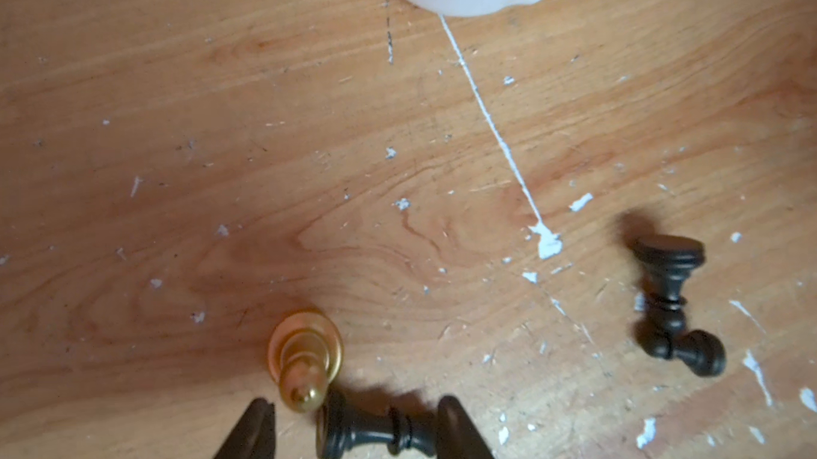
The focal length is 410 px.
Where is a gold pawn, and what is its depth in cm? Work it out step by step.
Pixel: (304, 356)
Opposite edges: (282, 399), (324, 315)
Span in pixels = √((324 - 282)² + (399 - 315)²) = 94 px
Physical span ≈ 2.9 cm
Distance = focal length · physical span / span in pixels = 410 · 2.9 / 94 = 12.6 cm
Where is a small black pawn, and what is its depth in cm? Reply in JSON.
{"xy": [348, 426], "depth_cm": 12.7}
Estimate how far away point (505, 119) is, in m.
0.157
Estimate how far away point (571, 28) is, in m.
0.164
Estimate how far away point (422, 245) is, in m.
0.149
